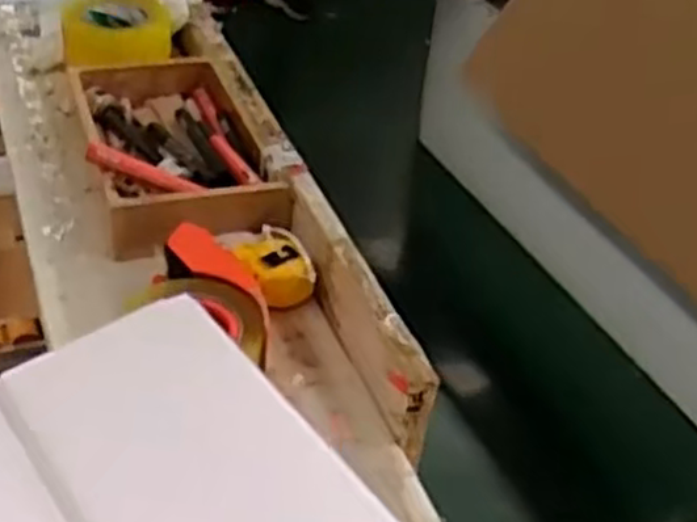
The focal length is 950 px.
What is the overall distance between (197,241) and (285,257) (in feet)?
0.258

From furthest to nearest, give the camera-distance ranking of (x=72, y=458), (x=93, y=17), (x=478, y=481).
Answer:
1. (x=478, y=481)
2. (x=93, y=17)
3. (x=72, y=458)

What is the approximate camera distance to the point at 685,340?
6.733 ft

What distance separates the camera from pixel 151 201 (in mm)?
856

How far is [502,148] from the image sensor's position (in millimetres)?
2470

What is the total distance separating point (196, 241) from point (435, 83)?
1.901m

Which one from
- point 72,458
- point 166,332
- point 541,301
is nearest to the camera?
point 72,458

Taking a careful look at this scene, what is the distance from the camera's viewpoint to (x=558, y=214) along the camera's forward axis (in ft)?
7.790

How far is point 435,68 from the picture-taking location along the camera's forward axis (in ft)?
8.588

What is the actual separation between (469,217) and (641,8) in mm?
680

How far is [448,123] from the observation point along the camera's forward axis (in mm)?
2582

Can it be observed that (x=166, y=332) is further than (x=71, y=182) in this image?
No

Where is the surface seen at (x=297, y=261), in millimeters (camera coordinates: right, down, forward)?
(-44, 1, 815)

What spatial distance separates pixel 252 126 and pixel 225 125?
7.2 centimetres

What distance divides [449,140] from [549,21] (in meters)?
0.461

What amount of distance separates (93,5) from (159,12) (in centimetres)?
7.6

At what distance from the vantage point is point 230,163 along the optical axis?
938 mm

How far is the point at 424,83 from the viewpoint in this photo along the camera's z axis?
267.0 centimetres

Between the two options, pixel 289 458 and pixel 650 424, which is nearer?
pixel 289 458

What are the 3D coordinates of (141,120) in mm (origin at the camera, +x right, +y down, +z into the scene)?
(-224, -152, 1021)

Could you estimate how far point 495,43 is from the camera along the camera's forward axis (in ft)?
7.731

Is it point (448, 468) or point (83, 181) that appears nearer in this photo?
point (83, 181)

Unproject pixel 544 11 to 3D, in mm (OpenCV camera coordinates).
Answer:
(447, -572, 2201)
